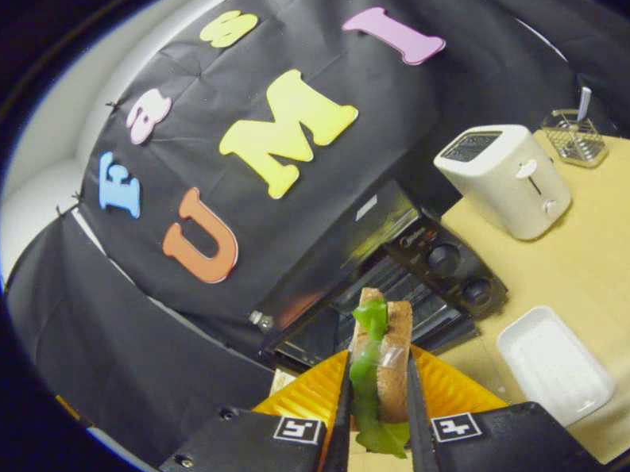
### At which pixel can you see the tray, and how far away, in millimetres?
[554, 364], 136 mm

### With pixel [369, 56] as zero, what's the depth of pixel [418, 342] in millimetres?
-194 mm

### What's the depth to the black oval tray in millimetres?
not in the image

